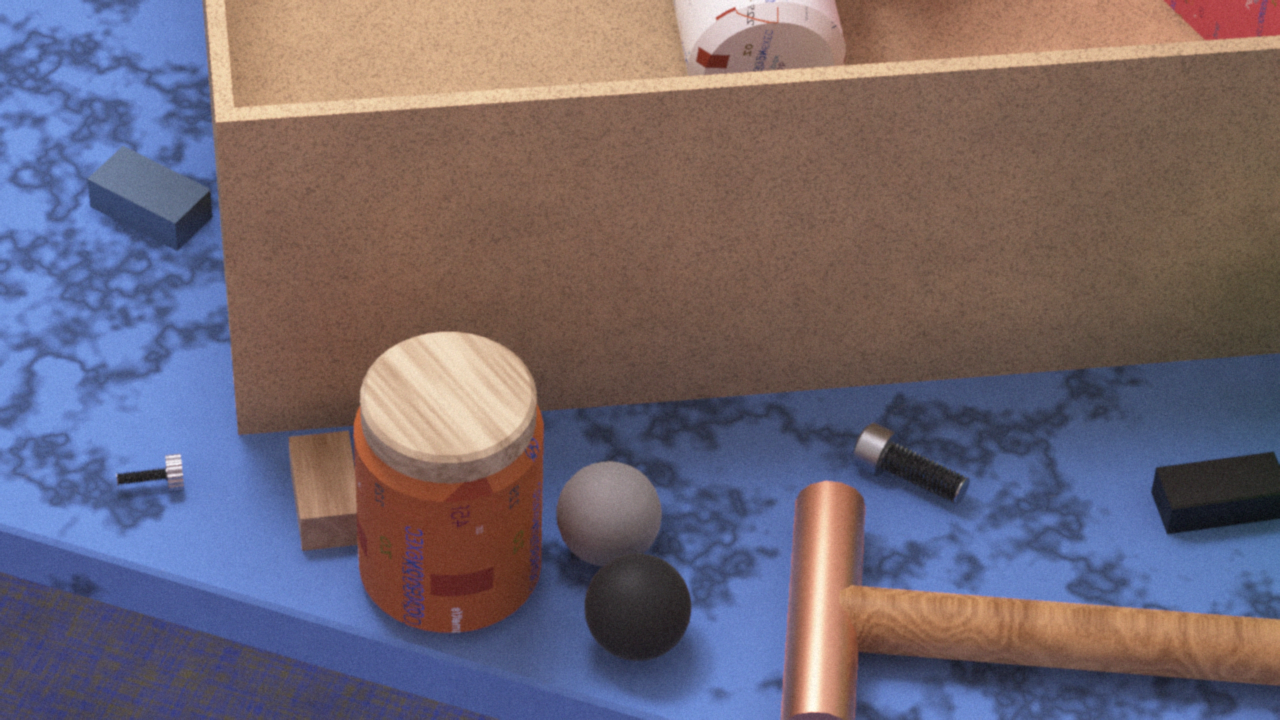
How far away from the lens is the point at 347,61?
1.664m

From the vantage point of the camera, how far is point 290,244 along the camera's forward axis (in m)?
1.450

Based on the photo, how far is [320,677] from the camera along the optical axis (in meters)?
2.325

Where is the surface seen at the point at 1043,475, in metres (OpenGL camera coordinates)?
(0.157, -0.045, -1.522)

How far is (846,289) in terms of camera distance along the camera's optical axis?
1.508 meters

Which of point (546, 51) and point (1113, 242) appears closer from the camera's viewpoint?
point (1113, 242)

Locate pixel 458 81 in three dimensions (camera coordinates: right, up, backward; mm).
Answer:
(-77, 118, -1658)

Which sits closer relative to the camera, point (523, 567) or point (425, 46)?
point (523, 567)

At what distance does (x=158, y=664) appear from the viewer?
2328mm

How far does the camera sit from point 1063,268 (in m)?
1.515

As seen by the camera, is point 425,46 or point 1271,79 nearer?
point 1271,79

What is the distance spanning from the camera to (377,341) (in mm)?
1495

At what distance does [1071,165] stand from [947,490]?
134 millimetres

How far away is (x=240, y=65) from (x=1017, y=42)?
1.096ft

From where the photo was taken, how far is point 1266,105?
57.60 inches

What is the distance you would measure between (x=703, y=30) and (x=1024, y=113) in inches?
7.92

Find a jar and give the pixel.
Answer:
[449, 482]

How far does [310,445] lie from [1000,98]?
0.969 feet

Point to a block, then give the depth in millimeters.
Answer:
(324,489), 1482 millimeters
